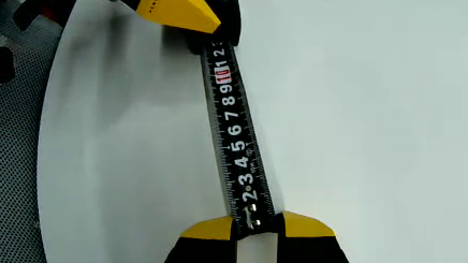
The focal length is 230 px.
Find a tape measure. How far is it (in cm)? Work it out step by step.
Location: (239, 161)
Opposite edges: (214, 142), (255, 132)
Apparent size = √((255 − 214)² + (142 − 132)²) = 42 px
Real size ≈ 2.3 cm
Distance from the camera = focal length × real size ÷ apparent size = 230 × 2.3 ÷ 42 = 12.6 cm
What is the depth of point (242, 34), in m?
0.18
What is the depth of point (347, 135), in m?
0.15
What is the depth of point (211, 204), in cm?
12.9
